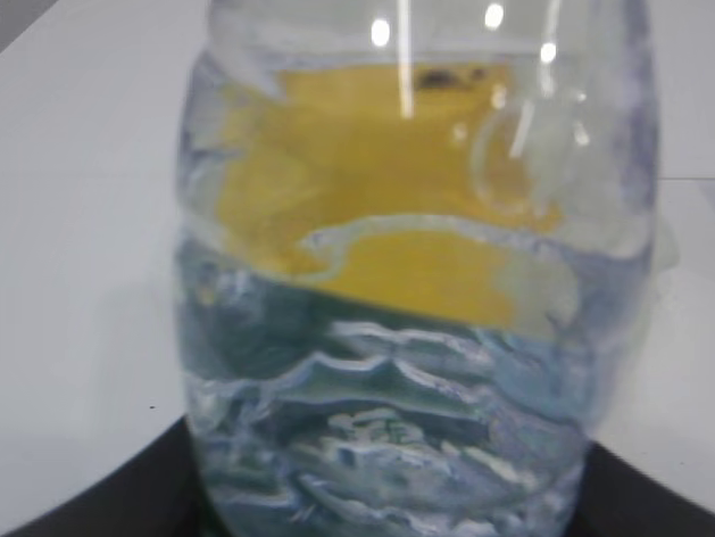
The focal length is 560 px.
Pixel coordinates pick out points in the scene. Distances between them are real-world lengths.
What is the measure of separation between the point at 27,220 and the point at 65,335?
0.117 metres

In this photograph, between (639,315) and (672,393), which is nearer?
(672,393)

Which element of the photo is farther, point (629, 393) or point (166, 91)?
point (166, 91)

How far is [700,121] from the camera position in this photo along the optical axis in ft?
1.527

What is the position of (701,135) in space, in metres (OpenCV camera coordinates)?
(0.277, -0.107, 0.449)

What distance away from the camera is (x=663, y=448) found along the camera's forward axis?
25.7cm

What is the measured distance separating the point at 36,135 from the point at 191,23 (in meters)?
0.248

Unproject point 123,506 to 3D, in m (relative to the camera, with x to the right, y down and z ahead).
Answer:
(-0.028, 0.029, 0.069)

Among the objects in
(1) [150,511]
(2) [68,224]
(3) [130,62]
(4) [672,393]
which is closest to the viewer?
(1) [150,511]

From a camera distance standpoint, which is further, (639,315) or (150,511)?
(639,315)

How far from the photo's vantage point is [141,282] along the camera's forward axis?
33.5 cm

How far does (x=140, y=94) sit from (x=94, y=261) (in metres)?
0.220

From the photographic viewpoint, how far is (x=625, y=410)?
10.68 inches

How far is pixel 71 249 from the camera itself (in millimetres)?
357

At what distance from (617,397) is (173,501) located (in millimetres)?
256

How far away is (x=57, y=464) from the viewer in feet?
0.832

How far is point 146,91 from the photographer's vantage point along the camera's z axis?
20.04 inches

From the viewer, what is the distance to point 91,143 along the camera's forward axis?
447 millimetres

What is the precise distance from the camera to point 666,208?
15.05 inches

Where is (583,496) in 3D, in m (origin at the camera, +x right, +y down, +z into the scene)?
(0.028, 0.029, 0.072)

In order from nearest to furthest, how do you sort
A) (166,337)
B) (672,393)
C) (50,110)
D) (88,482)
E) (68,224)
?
1. (88,482)
2. (672,393)
3. (166,337)
4. (68,224)
5. (50,110)

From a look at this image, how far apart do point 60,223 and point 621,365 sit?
0.353 meters

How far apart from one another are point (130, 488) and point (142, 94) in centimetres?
49.8
